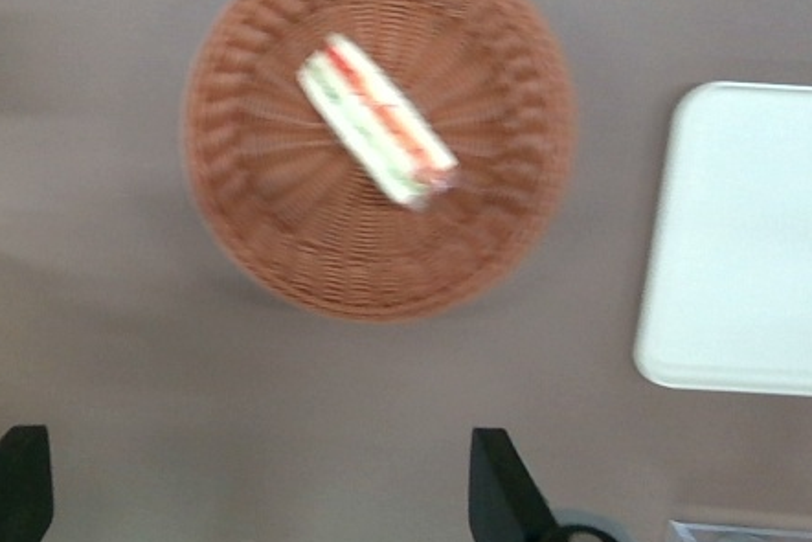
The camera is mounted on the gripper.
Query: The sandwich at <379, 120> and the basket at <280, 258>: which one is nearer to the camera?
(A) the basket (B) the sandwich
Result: (B) the sandwich
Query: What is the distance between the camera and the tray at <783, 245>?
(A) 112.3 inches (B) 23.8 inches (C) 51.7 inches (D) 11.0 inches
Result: (B) 23.8 inches
